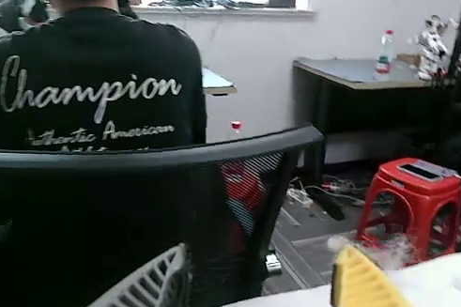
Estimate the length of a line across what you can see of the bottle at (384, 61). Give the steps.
Physical size ≈ 21.8 cm
Opposite edges: (380, 80), (391, 30)
Size in the image = √((391 − 380)² + (80 − 30)²) = 51 px
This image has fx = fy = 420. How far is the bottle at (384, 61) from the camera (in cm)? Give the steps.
Depth = focal length × physical size / size in the image = 420 × 21.8 / 51 = 179.5 cm
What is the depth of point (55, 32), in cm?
70.6
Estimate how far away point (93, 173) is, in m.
0.436
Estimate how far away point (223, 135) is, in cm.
223.0
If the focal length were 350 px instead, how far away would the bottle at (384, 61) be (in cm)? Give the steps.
Depth = focal length × physical size / size in the image = 350 × 21.8 / 51 = 149.6 cm
